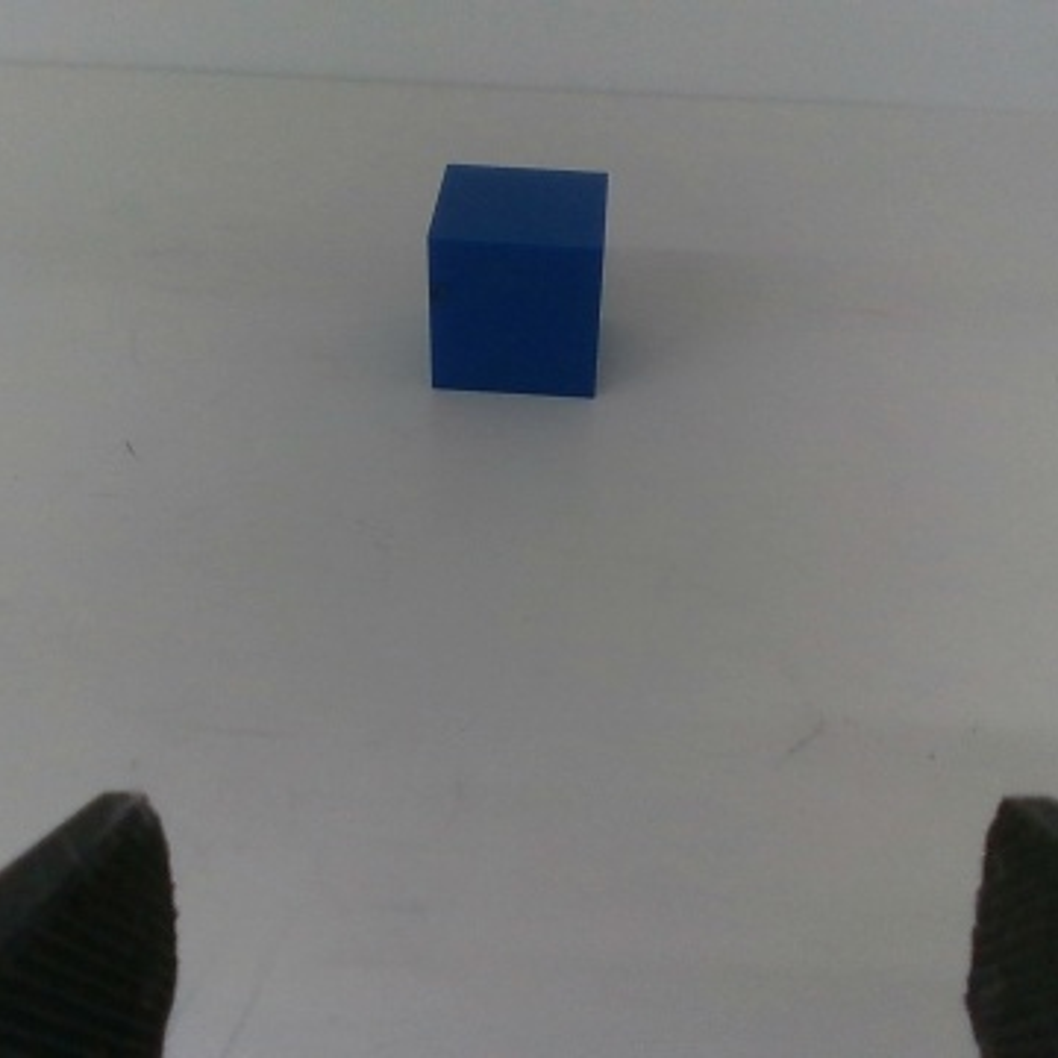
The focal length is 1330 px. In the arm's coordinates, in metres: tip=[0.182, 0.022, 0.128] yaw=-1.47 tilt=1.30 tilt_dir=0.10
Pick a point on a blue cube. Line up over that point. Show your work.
Blue cube: at (524, 277)
Where the gripper would land: below the image
Error right in the image: about -0.003 m
Error up in the image: about 0.278 m
Image right, in the arm's axes = (cos(yaw), sin(yaw)) = (cos(-1.47), sin(-1.47)) = (0.101, -0.995)
Image up, in the arm's axes = (-sin(yaw), cos(yaw)) = (0.995, 0.101)
Move = error right * image right + error up * image up = -0.003 * (0.101, -0.995) + 0.278 * (0.995, 0.101) = (0.276, 0.031) m
Goal = tip + move = (0.182, 0.022) + (0.276, 0.031) = (0.458, 0.053) m
Distance to move = sqrt(0.276^2 + 0.031^2) = 0.278 m
Lined up already (within 0.02 m)? 0.278 >= 0.02, so no
